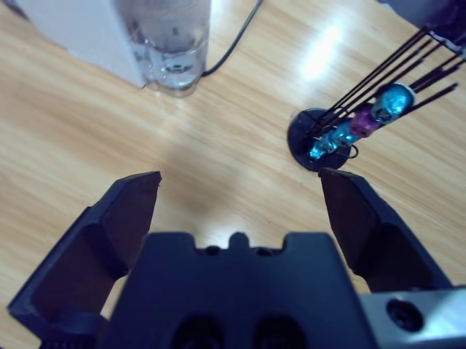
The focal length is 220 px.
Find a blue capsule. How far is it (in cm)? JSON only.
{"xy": [392, 103], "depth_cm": 19.5}
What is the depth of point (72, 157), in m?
0.294
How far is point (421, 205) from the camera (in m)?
0.376
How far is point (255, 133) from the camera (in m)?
0.346
